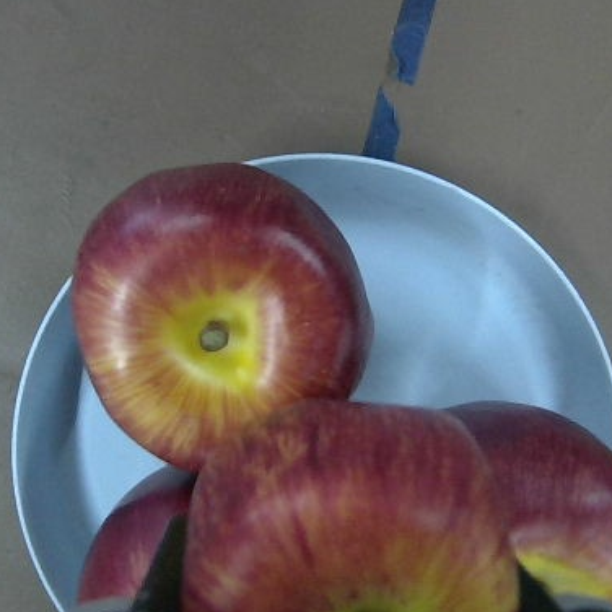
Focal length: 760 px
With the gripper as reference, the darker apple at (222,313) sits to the left.
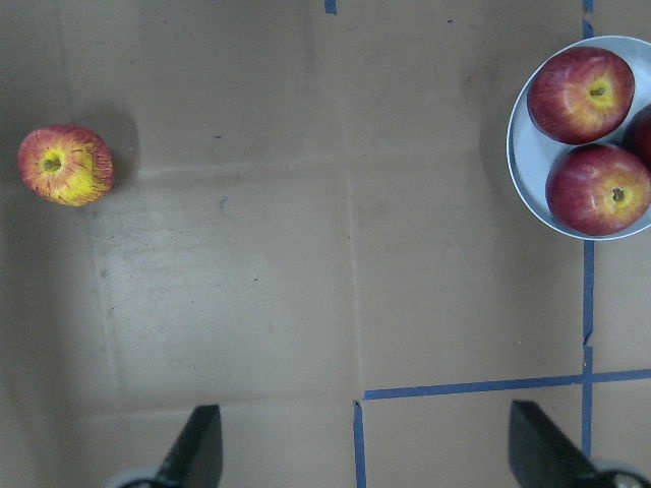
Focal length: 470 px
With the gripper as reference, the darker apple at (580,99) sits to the right.
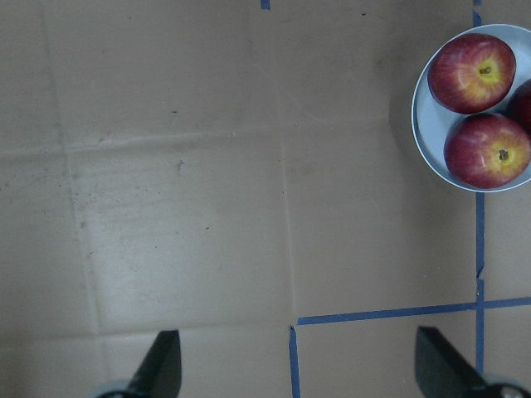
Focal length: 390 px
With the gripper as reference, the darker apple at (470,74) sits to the right.
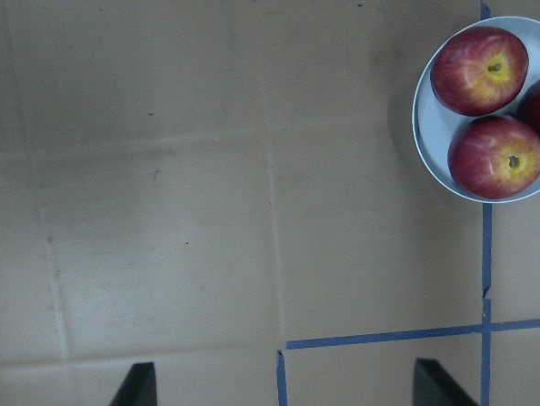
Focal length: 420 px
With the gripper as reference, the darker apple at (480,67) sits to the right.
